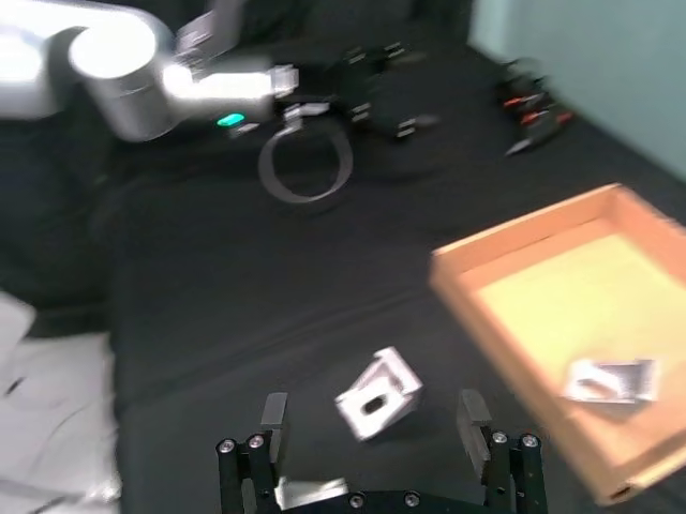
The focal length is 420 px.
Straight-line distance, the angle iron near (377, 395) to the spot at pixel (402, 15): 787 millimeters.
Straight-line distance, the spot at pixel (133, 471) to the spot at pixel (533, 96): 556 millimeters.
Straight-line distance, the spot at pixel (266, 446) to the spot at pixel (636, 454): 267 millimeters.
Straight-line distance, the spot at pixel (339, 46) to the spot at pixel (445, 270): 546 millimeters.
